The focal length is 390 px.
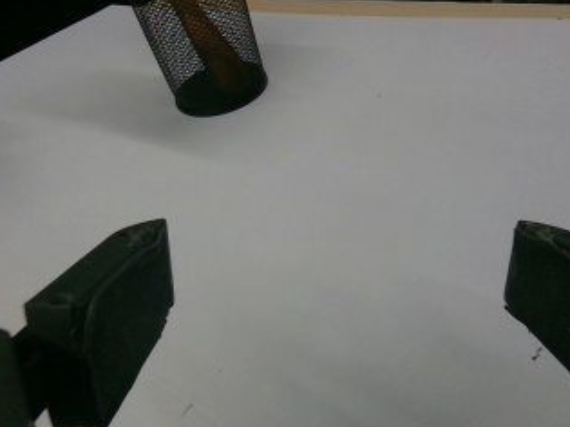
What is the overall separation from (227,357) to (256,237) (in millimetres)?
68

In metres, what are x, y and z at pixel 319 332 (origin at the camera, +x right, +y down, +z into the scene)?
(0.015, 0.053, 0.174)

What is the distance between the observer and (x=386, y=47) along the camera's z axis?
0.342 metres

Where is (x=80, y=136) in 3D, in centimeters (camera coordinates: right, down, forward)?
(-17.4, -6.6, 34.2)

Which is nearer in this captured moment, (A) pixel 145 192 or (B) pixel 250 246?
(B) pixel 250 246

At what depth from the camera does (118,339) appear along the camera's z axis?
68 mm

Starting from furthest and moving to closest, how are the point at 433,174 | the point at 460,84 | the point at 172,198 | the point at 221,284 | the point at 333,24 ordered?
the point at 333,24
the point at 460,84
the point at 172,198
the point at 433,174
the point at 221,284

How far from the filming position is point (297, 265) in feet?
0.661

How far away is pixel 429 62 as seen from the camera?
1.023 ft

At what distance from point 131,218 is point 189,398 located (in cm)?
13.0

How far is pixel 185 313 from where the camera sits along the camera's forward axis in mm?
195

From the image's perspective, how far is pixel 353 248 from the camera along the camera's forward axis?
201 millimetres

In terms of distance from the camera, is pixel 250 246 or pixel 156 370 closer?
pixel 156 370

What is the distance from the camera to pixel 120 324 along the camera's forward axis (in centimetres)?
6.9

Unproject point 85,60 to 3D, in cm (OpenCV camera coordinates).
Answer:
(-23.1, -17.8, 46.5)

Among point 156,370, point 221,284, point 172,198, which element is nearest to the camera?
point 156,370

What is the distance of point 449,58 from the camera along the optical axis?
12.19 inches

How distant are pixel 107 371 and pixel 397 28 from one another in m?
0.387

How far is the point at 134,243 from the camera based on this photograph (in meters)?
0.078

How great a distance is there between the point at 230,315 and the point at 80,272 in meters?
0.127

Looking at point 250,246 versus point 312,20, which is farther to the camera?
point 312,20

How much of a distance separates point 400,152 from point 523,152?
70 millimetres
